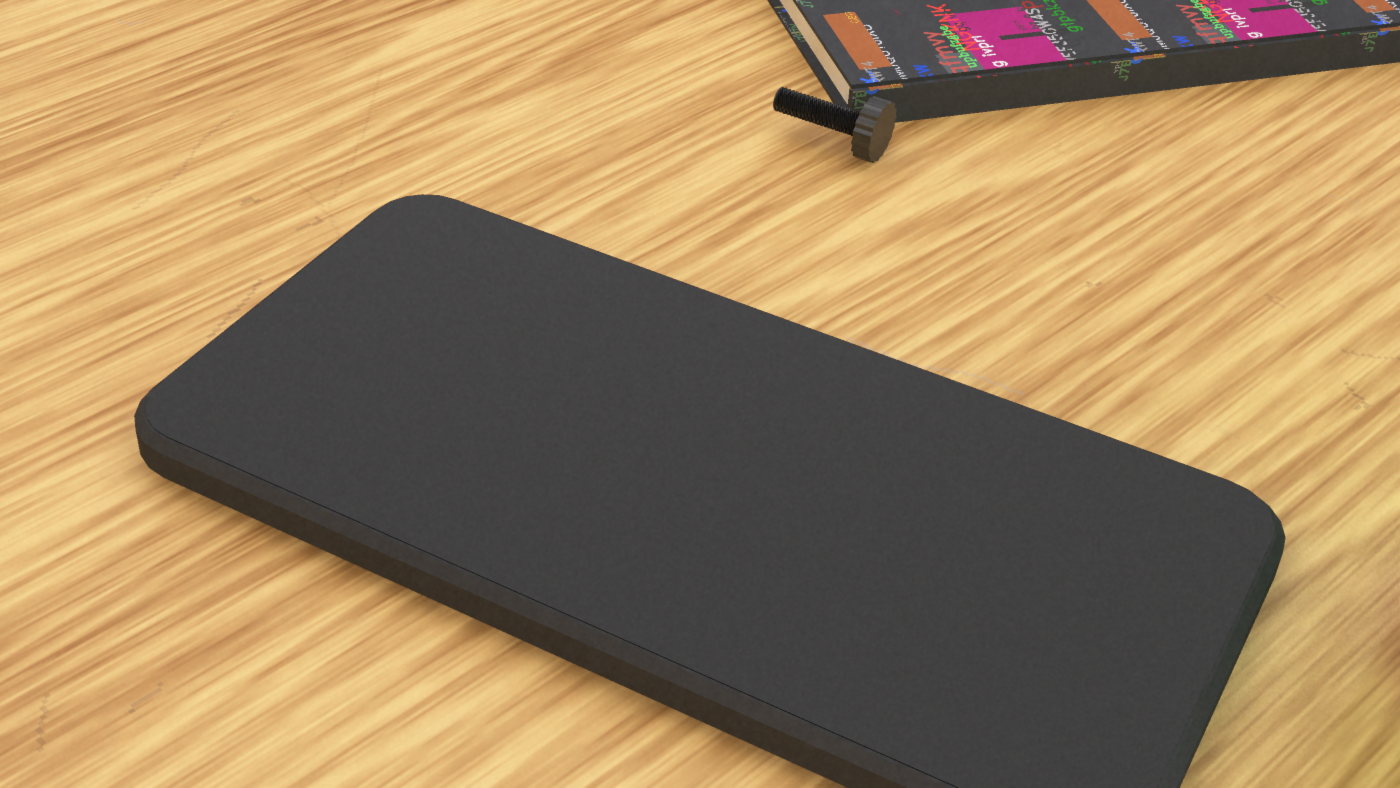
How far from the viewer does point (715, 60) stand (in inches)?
15.30

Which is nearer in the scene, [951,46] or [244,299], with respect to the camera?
[244,299]

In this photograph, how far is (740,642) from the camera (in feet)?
0.835

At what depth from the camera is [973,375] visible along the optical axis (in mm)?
313

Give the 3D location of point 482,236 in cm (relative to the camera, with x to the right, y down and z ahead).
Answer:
(-3.7, -2.7, 32.4)

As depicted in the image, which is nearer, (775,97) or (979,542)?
(979,542)

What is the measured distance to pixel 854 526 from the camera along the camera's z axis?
0.273 metres

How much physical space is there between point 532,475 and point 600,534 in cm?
1.6

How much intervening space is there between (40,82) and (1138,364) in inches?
8.49

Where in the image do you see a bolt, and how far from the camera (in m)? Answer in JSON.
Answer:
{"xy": [845, 120], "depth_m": 0.359}

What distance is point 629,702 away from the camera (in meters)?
0.256

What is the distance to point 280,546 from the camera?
0.906ft

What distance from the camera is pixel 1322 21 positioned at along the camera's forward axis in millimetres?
393

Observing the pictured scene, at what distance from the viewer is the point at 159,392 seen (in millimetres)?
289

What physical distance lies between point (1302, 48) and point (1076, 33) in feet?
0.156

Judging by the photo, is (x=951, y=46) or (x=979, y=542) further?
(x=951, y=46)

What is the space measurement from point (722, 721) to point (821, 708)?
1.4 cm

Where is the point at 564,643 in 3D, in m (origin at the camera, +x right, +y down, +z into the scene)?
(-0.018, 0.034, 0.258)
